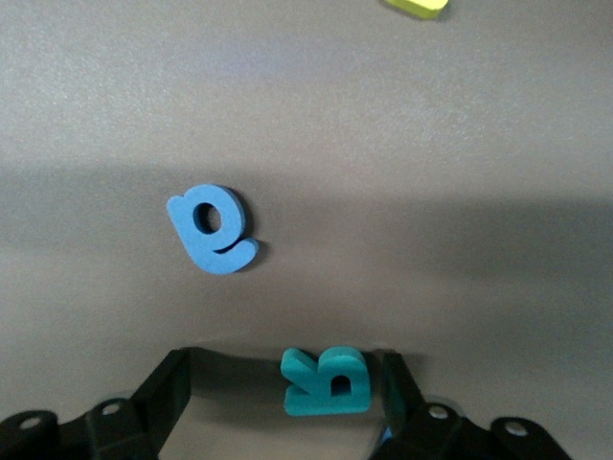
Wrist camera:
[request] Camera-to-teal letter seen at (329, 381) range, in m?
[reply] 0.140 m
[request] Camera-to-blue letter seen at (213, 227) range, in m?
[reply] 0.135 m
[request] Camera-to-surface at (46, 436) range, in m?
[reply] 0.097 m
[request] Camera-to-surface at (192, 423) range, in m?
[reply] 0.151 m
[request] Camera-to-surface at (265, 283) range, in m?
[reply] 0.139 m
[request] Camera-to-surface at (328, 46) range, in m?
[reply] 0.123 m
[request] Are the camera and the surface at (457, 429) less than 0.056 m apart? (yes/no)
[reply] no
